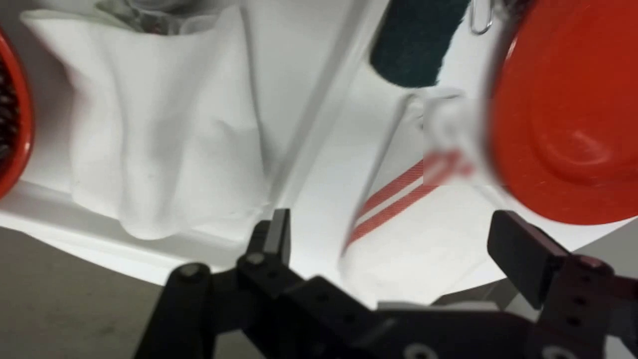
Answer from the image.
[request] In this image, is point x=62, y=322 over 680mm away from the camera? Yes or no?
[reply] yes
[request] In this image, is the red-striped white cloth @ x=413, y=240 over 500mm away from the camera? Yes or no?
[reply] no
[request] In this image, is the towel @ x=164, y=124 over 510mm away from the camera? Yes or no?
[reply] no
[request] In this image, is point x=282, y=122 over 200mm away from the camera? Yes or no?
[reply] yes
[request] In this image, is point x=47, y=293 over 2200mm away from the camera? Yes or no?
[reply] no
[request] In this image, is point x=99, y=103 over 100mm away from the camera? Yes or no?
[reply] yes
